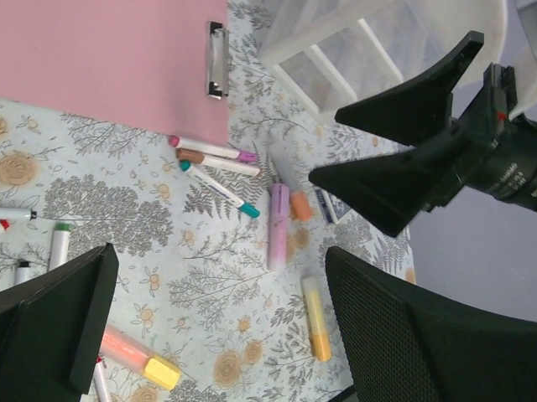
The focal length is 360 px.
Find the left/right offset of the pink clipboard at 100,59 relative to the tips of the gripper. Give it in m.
Maybe 0.123 m left.
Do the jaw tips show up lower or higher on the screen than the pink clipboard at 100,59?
In the picture, the jaw tips appear lower than the pink clipboard at 100,59.
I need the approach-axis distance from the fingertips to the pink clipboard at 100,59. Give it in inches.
10.4 in ahead.
